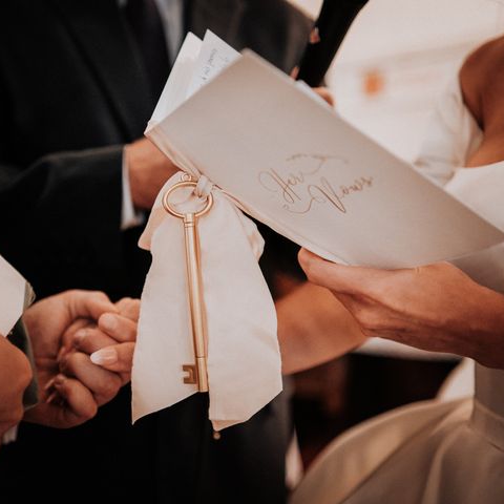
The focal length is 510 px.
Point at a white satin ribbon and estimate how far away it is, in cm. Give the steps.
Pixel: (224, 312)
Opposite edges: (201, 177), (215, 429)
Span in pixels = √((215 - 201)² + (429 - 177)²) = 252 px
Actual span ≈ 13.3 cm
Distance from the camera = focal length · actual span / span in pixels = 510 · 13.3 / 252 = 26.9 cm
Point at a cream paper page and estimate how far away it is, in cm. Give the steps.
Pixel: (314, 173)
Opposite edges: (179, 104), (468, 252)
Span in pixels = √((468 - 179)² + (252 - 104)²) = 325 px
Actual span ≈ 14.1 cm
Distance from the camera = focal length · actual span / span in pixels = 510 · 14.1 / 325 = 22.1 cm
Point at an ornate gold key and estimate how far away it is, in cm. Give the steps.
Pixel: (194, 288)
Opposite edges: (186, 181), (201, 391)
Span in pixels = √((201 - 186)² + (391 - 181)²) = 211 px
Actual span ≈ 10.9 cm
Distance from the camera = focal length · actual span / span in pixels = 510 · 10.9 / 211 = 26.3 cm
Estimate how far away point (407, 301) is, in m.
0.263
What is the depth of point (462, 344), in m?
0.286
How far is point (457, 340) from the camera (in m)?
0.284
